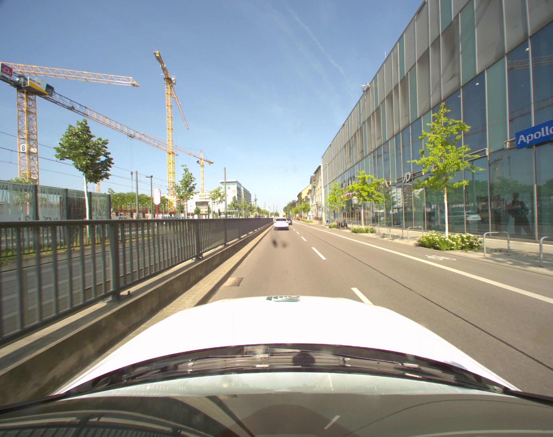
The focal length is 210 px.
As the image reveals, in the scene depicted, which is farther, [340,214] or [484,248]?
[340,214]

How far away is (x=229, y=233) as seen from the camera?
8.22 m

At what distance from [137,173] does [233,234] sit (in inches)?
1389

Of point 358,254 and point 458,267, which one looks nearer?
point 458,267

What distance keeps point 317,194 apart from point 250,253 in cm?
5661

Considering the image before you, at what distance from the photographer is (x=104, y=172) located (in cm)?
1018

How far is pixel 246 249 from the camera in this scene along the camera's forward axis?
912cm

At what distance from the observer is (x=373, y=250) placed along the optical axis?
29.9 feet

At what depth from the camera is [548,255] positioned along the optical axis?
7.05 meters

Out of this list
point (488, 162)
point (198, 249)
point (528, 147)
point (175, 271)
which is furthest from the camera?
point (488, 162)

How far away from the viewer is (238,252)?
832 cm

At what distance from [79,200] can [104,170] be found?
83.5 inches

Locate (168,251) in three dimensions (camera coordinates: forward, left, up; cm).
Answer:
(385, 207, -62)

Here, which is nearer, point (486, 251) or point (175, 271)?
point (175, 271)

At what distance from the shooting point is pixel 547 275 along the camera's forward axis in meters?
5.07

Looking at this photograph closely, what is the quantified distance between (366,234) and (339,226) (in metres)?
8.85

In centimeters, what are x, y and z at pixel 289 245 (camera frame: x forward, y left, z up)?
(1120, -49, -150)

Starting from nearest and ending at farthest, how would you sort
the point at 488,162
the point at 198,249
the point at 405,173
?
1. the point at 198,249
2. the point at 488,162
3. the point at 405,173

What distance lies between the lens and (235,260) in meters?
6.68

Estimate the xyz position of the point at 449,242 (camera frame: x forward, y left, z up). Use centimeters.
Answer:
(893, -730, -105)

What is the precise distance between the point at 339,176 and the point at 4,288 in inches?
1653

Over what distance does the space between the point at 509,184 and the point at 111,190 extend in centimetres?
5572

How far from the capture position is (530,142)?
9068 mm
